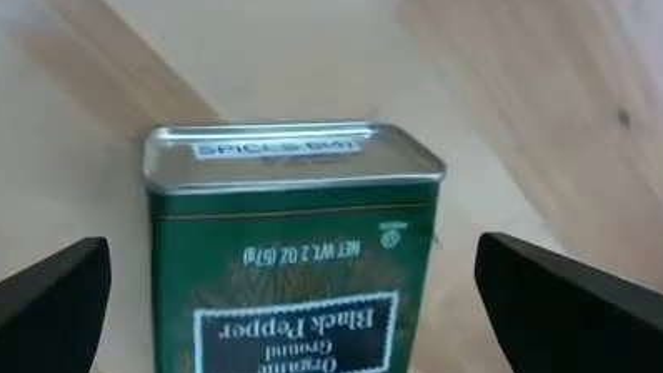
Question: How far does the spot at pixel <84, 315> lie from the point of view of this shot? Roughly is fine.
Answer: About 9 centimeters

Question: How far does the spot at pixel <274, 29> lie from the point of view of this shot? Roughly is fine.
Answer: About 12 centimeters

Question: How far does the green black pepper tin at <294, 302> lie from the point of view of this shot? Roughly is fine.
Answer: About 11 centimeters

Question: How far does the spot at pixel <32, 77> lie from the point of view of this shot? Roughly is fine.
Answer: About 11 centimeters

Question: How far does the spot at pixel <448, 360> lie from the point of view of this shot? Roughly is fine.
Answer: About 17 centimeters

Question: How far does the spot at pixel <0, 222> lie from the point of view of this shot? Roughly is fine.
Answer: About 12 centimeters

